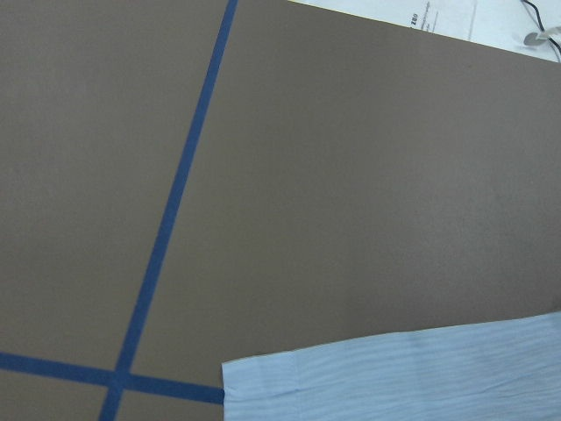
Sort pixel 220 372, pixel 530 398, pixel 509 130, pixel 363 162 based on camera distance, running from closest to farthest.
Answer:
pixel 220 372
pixel 530 398
pixel 363 162
pixel 509 130

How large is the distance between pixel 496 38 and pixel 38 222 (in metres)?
0.668

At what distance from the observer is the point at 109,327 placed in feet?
0.901

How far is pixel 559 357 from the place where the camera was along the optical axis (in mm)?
311

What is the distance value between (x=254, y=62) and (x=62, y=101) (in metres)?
0.175

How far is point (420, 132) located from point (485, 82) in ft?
0.365

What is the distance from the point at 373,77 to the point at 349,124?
0.069 metres

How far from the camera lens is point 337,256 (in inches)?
12.64

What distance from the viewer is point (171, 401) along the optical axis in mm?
261

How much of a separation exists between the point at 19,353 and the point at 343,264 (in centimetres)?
23.0

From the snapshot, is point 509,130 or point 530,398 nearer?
point 530,398

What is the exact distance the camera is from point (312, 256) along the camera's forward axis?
318mm

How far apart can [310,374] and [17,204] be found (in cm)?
24.6

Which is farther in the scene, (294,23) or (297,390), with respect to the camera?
(294,23)

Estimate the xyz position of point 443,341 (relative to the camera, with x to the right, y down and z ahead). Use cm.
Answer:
(12.1, 9.6, 30.3)

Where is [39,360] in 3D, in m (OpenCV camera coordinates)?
(-0.155, 0.094, 0.261)

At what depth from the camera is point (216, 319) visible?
28.7 centimetres

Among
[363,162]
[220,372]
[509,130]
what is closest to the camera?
[220,372]

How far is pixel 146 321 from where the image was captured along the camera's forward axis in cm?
28.0

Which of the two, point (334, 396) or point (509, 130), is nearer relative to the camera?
point (334, 396)

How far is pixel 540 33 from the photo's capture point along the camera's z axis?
0.630m

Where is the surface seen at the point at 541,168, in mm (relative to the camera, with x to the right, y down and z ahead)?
(251, -42, 391)

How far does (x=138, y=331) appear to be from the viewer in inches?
10.89
